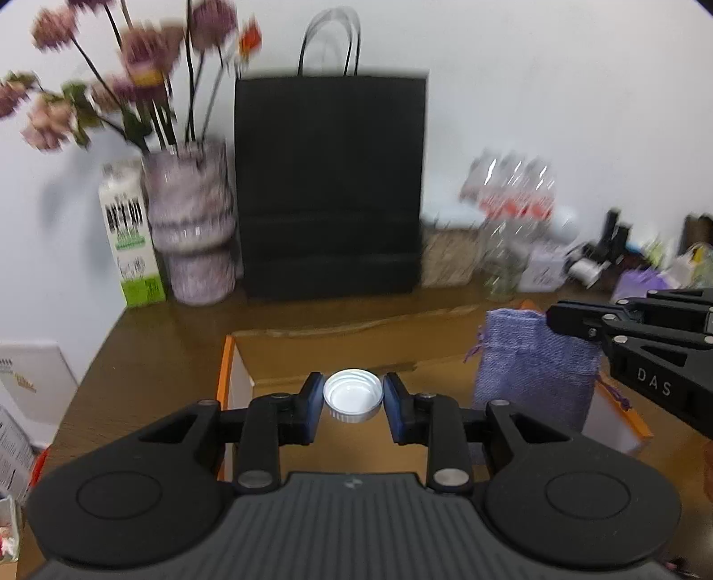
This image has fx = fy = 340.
From where the picture was taken, point x=256, y=251 is about 18.0 in away.
Point x=500, y=73 is at a depth of 18.5 in.
Point x=434, y=251 lies at roughly 20.0 in from the camera.
Along the camera's viewing axis, point x=158, y=88 is 10.6 in out.
Along the optical axis, point x=321, y=85 is offset behind point x=570, y=337 by 6.8 in.
The distance between the lens and point x=373, y=241 is 18.8 in.
The Euclidean distance from point x=158, y=88 to point x=321, y=85 measures 8.0 in.
